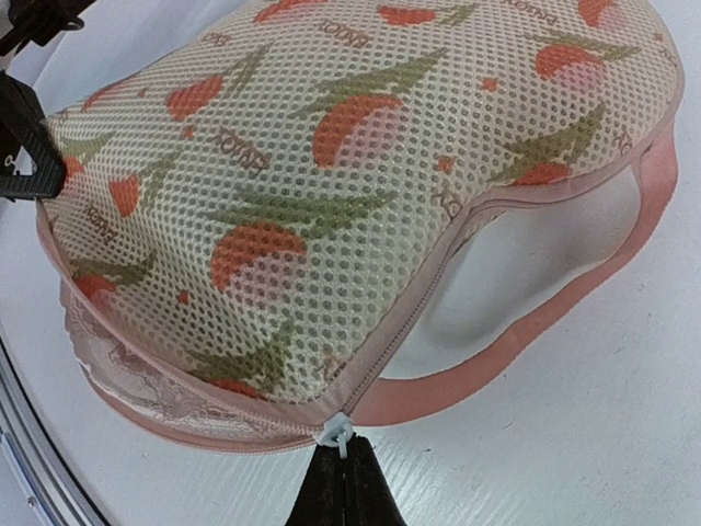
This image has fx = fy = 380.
1. Depth to the spot at 429,210, please. Report lengths in centimetres. A rough figure will do.
10
2. I'm trying to tell which is farther from the camera, the spot at 607,50 or the spot at 23,283.
spot at 23,283
3. Which is nearer in depth, the spot at 516,294 or the spot at 383,145?
spot at 383,145
4. What's the distance from my viewpoint to the spot at 289,57? Report lengths in centimetres. A rough figure will do.
12
5. Looking at this photo, what's the depth of the spot at 577,151? Report lengths in centimetres. A rough figure will do.
11
6. Tell me how far it is between the spot at 429,210 and the spot at 23,283. Report lengths in centimetres. A rough figure will do.
40
